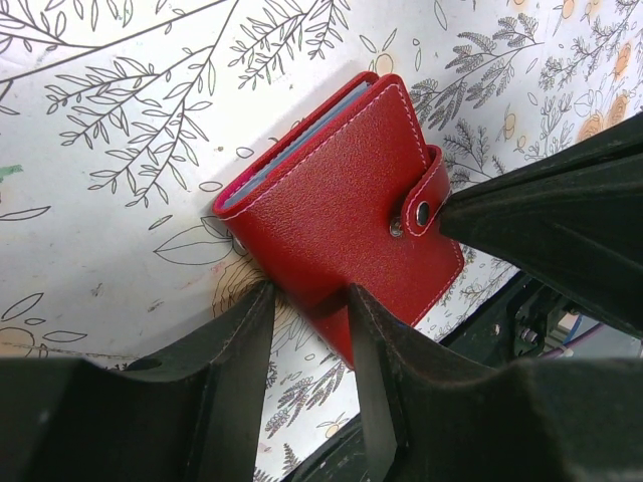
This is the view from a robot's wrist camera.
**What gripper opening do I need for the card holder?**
82mm

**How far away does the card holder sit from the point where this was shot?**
135mm

